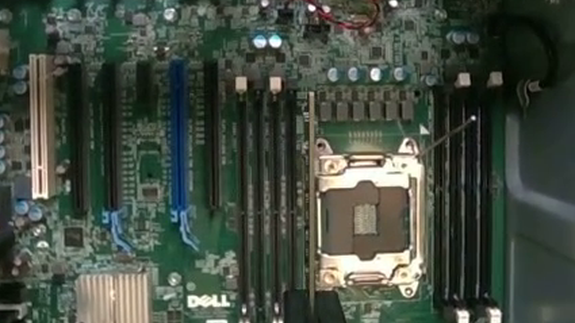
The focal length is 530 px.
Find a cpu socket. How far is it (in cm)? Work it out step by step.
Position in the image: (371, 192)
Endpoints: (369, 154), (369, 284)
Size in pixels = 284 - 154 = 130 px
Actual size ≈ 8.2 cm
Distance = focal length · actual size / size in pixels = 530 · 8.2 / 130 = 33.4 cm
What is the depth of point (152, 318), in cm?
33.3
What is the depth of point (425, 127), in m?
0.340
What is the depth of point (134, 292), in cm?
32.8
